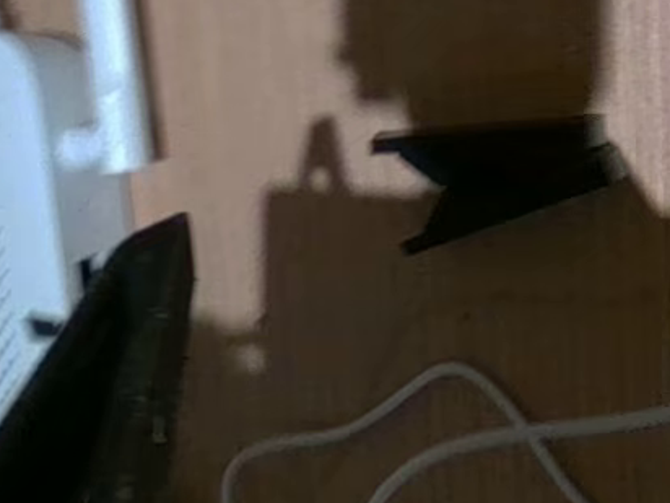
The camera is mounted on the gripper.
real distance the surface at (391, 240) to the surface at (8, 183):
118 millimetres.
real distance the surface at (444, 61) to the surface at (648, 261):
76 millimetres.
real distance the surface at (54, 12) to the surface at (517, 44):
156 millimetres.
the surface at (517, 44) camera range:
277 millimetres.
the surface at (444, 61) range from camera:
287 millimetres.
